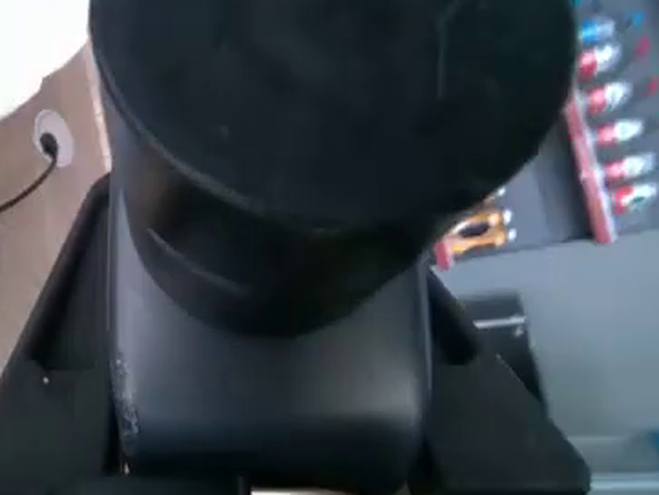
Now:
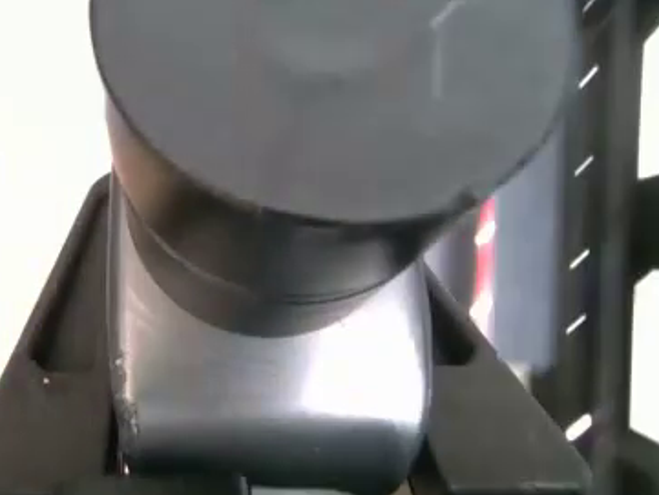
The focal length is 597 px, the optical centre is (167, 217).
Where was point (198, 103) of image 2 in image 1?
moved
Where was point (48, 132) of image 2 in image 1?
hidden
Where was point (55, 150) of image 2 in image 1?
hidden
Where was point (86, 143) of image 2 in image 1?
hidden
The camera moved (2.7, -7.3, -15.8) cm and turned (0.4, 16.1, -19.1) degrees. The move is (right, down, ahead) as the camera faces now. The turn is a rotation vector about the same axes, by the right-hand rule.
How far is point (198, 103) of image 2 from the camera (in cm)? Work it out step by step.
Match in image 1: it moved, so can't triangulate
Depth by eye ≈ 4.5 cm
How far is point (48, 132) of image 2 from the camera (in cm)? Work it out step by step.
Match in image 1: hidden, so can't triangulate
Depth by eye ≈ 72.4 cm
